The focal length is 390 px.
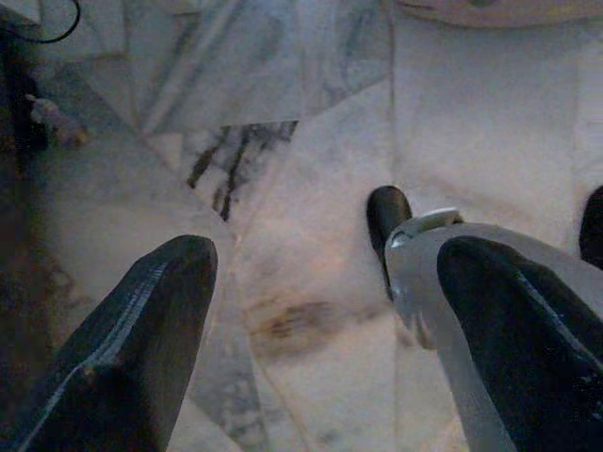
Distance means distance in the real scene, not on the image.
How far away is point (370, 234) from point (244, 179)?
229 millimetres

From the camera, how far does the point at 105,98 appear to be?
2.181 feet

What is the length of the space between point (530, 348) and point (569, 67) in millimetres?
668

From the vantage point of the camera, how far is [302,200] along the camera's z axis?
25.06 inches

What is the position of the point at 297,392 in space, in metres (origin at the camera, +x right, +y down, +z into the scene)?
(-0.012, 0.296, 0.677)

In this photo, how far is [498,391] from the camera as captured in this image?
0.08 metres

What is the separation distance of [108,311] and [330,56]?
0.62 metres

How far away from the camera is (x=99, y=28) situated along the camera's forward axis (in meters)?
0.65

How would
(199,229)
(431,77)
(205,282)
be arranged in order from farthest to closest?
1. (199,229)
2. (431,77)
3. (205,282)

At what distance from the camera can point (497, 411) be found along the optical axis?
0.08 meters

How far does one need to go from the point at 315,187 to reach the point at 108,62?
0.41m

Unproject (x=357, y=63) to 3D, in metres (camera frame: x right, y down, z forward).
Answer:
(0.084, -0.254, 0.606)

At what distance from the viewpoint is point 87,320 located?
2.48 inches

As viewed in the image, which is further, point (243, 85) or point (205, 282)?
point (243, 85)

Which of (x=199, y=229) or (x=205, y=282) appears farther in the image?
(x=199, y=229)

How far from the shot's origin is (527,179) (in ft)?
1.96

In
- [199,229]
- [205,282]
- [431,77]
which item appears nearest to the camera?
[205,282]

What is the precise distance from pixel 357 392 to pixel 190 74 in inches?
23.99

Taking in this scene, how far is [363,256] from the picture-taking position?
2.088 ft

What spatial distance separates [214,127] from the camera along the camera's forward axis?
0.64 metres

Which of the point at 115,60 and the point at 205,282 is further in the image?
the point at 115,60

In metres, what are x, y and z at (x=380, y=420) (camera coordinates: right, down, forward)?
(0.132, 0.341, 0.664)

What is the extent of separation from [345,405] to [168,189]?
0.49 meters
